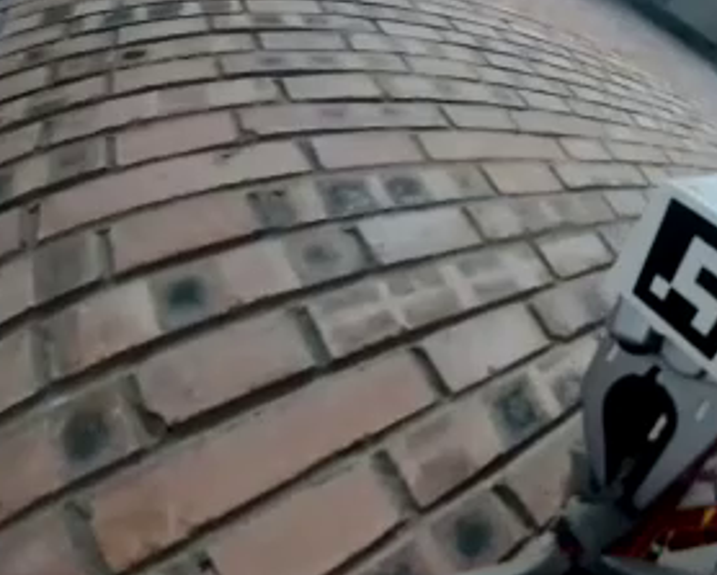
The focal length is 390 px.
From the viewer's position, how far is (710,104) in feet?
3.81

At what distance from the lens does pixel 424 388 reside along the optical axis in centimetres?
28.4

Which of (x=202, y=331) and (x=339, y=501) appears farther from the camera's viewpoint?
(x=202, y=331)

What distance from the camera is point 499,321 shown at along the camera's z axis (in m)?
0.33

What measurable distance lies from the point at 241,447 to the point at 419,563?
0.435ft

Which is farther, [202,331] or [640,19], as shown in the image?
[640,19]

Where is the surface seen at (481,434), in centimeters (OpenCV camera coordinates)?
(8.4, 10.9, 26.7)

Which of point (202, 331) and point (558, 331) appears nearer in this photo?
point (202, 331)

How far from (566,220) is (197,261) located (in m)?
0.38

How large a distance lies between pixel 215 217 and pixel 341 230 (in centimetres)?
10.3

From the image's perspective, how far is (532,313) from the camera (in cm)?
34.0

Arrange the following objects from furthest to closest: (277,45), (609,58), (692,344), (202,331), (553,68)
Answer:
(609,58)
(553,68)
(277,45)
(202,331)
(692,344)

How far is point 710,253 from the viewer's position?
10.4cm

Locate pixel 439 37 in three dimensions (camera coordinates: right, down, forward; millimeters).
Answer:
(102, -433, 644)

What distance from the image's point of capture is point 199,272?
31.7 cm

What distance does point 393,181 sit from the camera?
1.334 feet

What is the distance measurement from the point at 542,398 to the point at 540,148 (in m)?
0.38

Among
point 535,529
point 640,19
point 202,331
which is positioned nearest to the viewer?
point 535,529

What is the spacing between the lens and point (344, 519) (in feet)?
0.75

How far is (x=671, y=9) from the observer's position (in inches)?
74.61

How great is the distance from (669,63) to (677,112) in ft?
2.38

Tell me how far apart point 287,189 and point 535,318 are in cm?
25.3

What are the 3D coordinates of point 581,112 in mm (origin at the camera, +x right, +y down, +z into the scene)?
(372, -346, 628)
